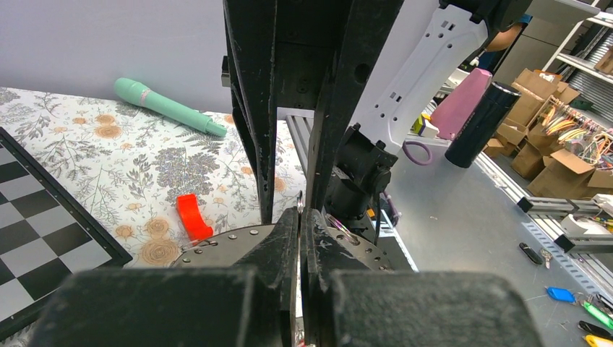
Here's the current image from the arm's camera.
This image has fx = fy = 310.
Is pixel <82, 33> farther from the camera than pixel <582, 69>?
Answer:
no
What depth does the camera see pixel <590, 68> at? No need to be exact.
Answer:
126in
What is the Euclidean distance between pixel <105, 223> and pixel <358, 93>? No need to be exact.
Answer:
16in
